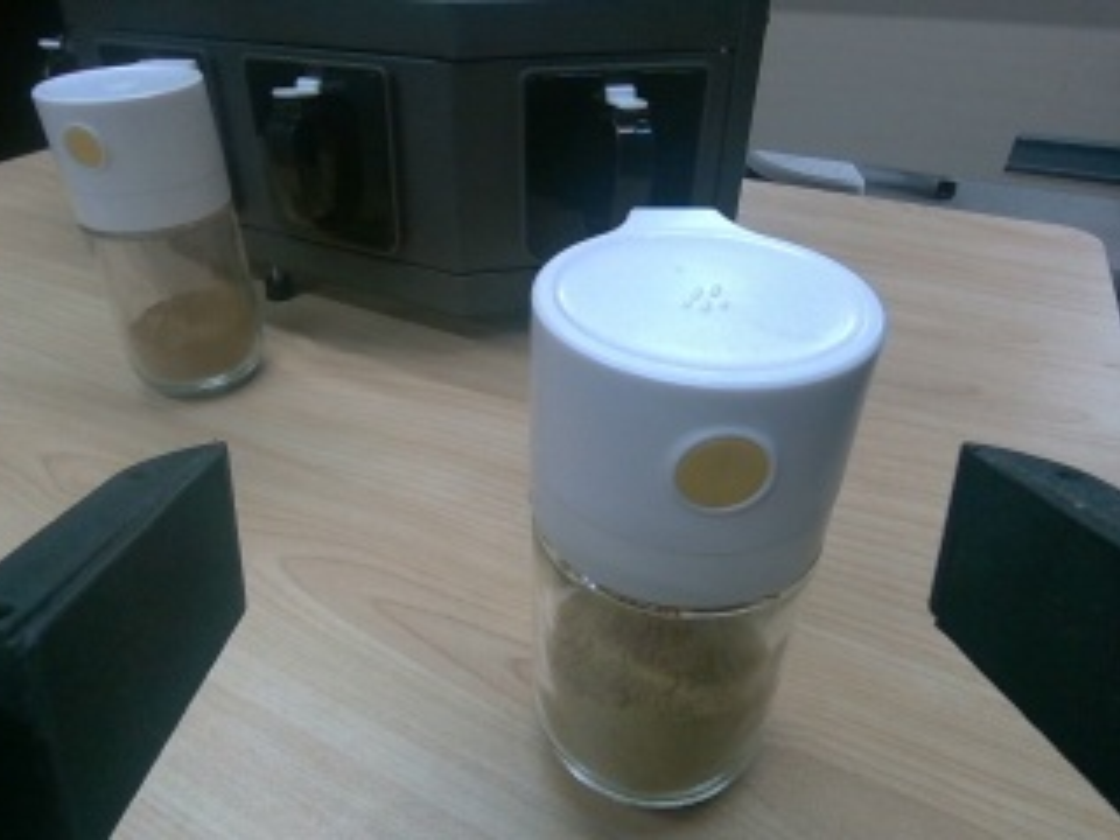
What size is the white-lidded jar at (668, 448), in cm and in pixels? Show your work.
Real size ≈ 13.9 cm
Opposite edges: (574, 771), (734, 224)
Apparent size = √((734 − 574)² + (771 − 224)²) = 570 px
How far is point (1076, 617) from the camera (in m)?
0.08
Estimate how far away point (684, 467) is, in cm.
12.4
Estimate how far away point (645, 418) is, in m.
0.12
